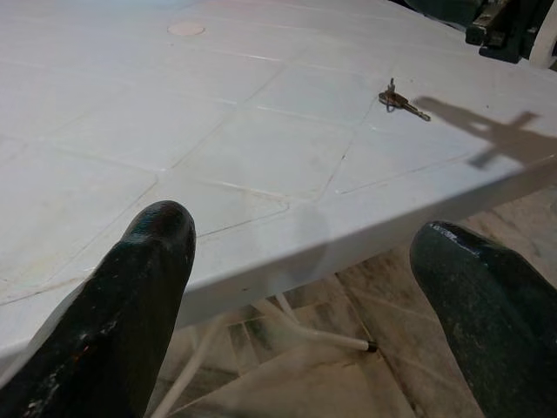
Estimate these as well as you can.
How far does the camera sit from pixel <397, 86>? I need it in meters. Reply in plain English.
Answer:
I'd say 0.377 meters.
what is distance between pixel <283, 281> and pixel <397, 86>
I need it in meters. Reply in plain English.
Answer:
About 0.269 meters, straight-line.
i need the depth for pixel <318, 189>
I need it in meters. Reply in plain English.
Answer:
Somewhere near 0.254 meters.
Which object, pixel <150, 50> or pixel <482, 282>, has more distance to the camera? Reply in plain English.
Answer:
I think pixel <150, 50>.
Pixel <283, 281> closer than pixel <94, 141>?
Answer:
yep
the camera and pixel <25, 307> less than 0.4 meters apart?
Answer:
yep
